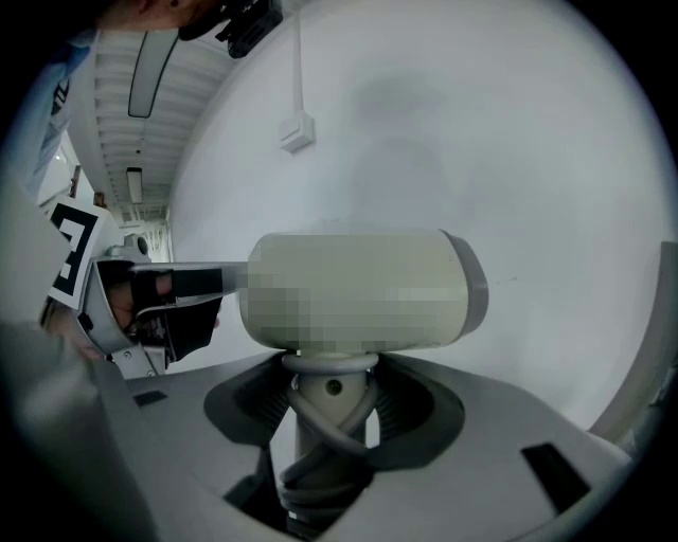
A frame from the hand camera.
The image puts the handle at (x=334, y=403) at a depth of 6.5 cm.
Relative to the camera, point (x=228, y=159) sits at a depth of 60.3 cm.
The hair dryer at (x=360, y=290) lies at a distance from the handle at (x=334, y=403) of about 5.8 cm.
